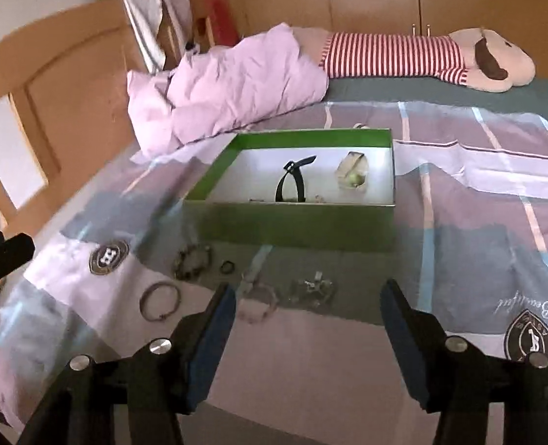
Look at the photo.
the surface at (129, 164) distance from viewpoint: 28.8 inches
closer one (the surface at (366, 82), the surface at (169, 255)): the surface at (169, 255)
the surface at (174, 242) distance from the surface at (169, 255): 1.1 inches
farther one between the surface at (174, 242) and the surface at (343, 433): the surface at (174, 242)
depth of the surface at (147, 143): 27.4 inches
